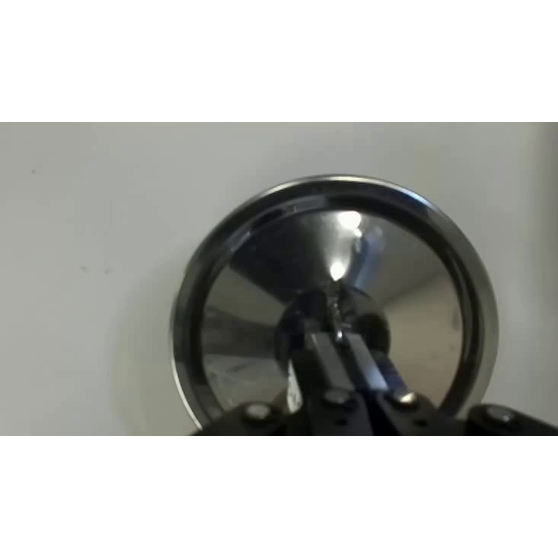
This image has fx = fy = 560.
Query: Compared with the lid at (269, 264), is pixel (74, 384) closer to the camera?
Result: no
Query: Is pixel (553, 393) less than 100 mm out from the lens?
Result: no
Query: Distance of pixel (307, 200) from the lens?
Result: From the lens, pixel (307, 200) is about 181 mm away.
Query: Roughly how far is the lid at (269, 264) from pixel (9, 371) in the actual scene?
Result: Going straight from the lid at (269, 264) to pixel (9, 371) covers 117 mm.
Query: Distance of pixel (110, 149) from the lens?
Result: Pixel (110, 149) appears at a camera distance of 210 mm.
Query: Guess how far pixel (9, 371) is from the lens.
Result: As far as I can tell, pixel (9, 371) is 215 mm from the camera.
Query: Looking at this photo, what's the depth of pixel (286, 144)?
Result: Pixel (286, 144) appears at a camera distance of 205 mm.
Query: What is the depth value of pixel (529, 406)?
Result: Measured from the camera, pixel (529, 406) is 195 mm away.
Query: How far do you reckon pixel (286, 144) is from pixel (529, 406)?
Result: The real-world distance between pixel (286, 144) and pixel (529, 406) is approximately 124 mm.
